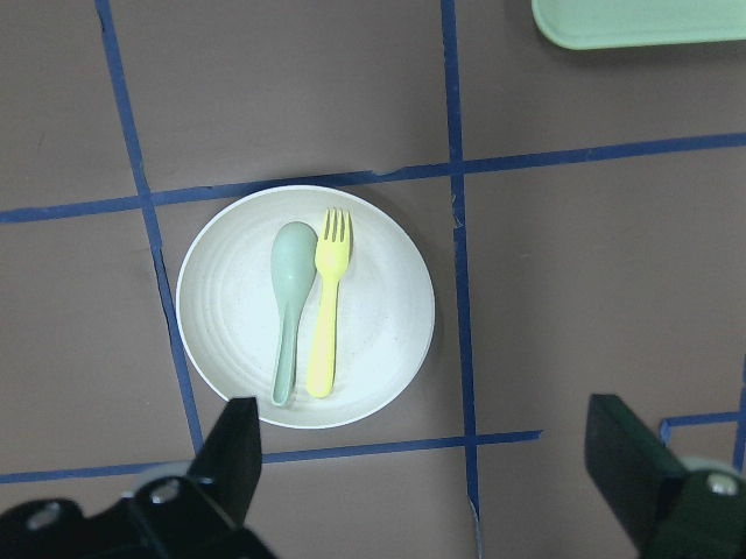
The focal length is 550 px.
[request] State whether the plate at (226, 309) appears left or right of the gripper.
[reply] Left
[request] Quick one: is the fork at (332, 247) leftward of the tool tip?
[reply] Yes
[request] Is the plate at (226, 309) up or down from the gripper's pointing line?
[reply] Down
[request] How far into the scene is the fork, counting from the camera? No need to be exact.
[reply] 41cm
